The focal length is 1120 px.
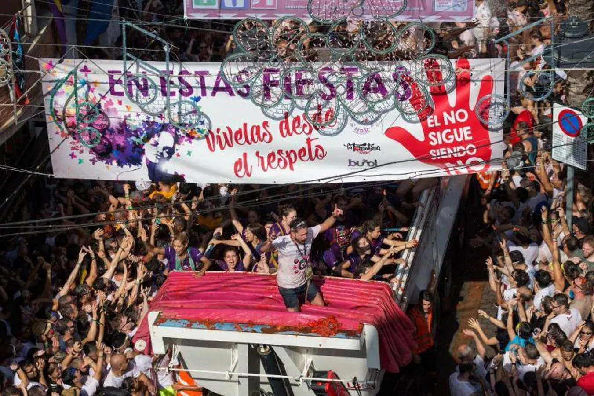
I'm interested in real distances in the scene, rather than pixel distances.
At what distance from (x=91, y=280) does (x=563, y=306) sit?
5937 mm

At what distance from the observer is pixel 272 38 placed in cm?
1382

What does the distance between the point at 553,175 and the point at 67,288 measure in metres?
6.73

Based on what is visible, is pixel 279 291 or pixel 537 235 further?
pixel 537 235

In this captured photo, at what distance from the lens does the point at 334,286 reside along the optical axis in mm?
12453

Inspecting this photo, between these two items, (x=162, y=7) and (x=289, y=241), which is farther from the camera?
(x=162, y=7)

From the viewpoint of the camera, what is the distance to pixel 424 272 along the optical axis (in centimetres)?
1389

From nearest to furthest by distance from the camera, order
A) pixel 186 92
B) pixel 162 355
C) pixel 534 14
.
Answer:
pixel 162 355 < pixel 186 92 < pixel 534 14

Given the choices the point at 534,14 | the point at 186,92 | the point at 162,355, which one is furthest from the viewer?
the point at 534,14

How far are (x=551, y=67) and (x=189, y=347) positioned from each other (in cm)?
561

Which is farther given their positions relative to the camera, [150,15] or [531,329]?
[150,15]

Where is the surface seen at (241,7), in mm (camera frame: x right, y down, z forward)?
(-736, -2527, 14930)

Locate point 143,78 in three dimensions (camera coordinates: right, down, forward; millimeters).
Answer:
(-1875, -1457, 13766)

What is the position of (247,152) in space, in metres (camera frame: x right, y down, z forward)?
(-0.61, -0.56, 13.88)

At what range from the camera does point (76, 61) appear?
45.2 ft

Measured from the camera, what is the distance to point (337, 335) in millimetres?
10883

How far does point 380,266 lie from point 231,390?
243 centimetres

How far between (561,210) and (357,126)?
2.93 m

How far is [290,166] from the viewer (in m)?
13.8

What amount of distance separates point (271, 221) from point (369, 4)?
10.0ft

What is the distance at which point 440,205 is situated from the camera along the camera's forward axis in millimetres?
14836

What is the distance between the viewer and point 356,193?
1508 centimetres

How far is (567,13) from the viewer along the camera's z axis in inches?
675
